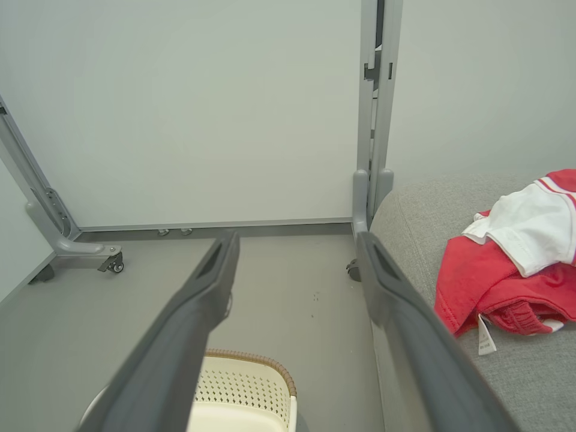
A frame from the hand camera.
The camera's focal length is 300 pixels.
For this photo, is the clothing at 563,270 or the seat at 563,377 closer to the camera?
seat
I'd like to know which is nearer the camera: the point at 546,49 or the grey floor at 53,324.
point at 546,49
Work out how far the basket at 248,375 is from the camera's viewpoint. (Unit: cm)
50.6
How much distance separates the camera from the point at 40,320 (cm)?
79.3
